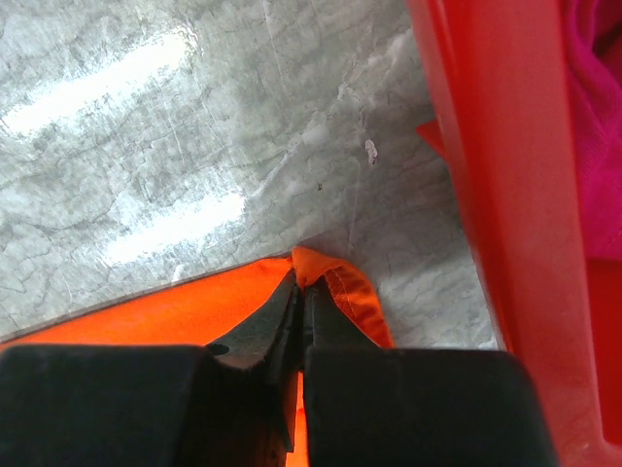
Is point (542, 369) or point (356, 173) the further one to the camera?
point (356, 173)

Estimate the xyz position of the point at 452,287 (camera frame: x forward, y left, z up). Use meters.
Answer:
(0.156, -0.055, -0.023)

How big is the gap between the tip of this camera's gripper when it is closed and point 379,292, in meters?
0.032

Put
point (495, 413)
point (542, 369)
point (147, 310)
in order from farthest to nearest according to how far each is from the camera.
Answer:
point (147, 310) > point (542, 369) > point (495, 413)

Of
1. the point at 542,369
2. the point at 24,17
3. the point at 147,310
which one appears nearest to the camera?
the point at 542,369

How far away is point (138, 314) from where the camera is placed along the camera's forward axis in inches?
5.99

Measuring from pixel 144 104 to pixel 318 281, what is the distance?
0.079 m

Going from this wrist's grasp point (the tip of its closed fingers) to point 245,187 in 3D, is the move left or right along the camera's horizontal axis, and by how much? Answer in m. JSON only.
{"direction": "left", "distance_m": 0.020}

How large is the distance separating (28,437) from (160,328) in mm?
133

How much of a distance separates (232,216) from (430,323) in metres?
0.095

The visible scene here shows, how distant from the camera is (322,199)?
136 millimetres

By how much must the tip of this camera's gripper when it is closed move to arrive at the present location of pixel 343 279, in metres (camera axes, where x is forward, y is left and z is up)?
(0.000, -0.015, 0.000)

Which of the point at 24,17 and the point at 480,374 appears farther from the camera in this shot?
the point at 24,17

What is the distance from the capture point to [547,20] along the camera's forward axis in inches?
1.62

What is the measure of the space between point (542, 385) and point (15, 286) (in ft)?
0.590

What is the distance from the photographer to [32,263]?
145 mm

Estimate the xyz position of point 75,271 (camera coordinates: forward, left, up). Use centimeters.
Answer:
(14.7, 9.5, -1.6)

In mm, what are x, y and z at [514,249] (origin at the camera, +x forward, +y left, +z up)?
(55, -28, -3)

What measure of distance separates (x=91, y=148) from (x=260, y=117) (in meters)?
0.057

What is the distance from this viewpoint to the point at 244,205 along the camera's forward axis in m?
0.136

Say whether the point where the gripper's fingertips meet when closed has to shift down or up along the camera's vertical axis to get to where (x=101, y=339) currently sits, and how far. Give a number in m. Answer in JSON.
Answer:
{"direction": "down", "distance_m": 0.025}

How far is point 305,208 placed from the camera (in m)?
0.138

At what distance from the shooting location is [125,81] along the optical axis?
0.116 meters

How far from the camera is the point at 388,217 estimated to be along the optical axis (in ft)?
0.460

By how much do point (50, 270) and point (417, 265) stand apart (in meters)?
0.143

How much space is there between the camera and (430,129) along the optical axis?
11.9 centimetres

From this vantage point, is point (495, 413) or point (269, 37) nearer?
point (495, 413)
